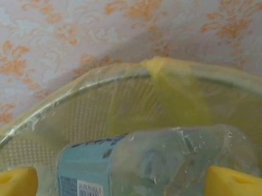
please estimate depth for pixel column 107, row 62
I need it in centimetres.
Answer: 26.5
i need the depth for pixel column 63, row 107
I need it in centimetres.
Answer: 17.7
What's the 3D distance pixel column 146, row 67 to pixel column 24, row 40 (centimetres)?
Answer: 13.3
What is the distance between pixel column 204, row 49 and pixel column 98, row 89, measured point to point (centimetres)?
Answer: 14.2
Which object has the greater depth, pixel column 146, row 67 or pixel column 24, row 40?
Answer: pixel column 24, row 40
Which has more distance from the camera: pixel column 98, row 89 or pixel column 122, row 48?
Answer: pixel column 122, row 48
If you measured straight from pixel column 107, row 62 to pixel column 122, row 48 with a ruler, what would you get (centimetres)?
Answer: 2.4
